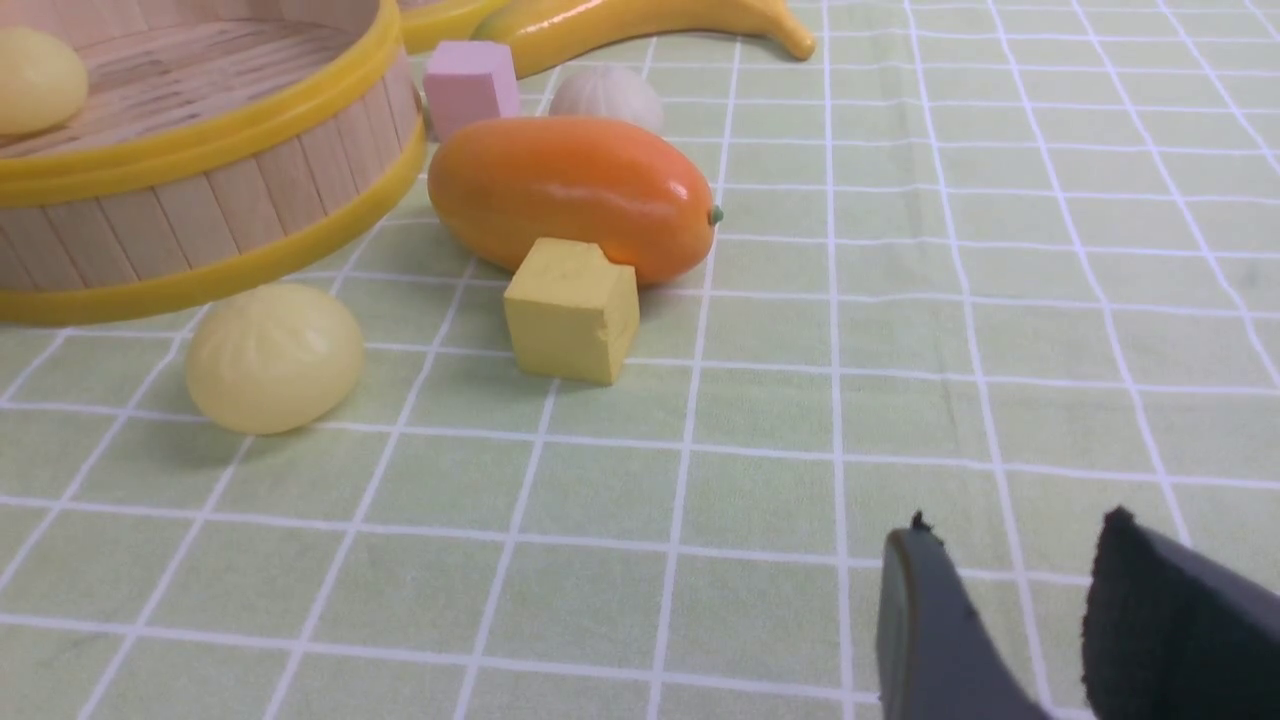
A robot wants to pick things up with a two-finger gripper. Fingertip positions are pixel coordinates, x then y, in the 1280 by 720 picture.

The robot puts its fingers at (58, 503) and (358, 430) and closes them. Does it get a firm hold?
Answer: No

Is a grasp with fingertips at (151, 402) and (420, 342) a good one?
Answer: Yes

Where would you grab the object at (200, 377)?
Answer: [[170, 438], [397, 336]]

